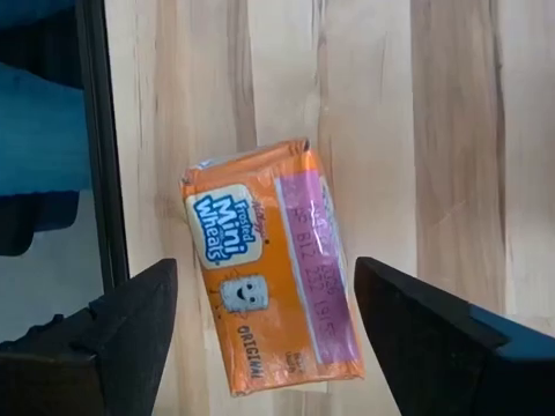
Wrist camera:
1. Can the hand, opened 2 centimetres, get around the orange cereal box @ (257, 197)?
No
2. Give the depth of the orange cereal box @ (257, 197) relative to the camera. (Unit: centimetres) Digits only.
10.6
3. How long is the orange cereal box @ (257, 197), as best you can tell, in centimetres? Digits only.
6.8
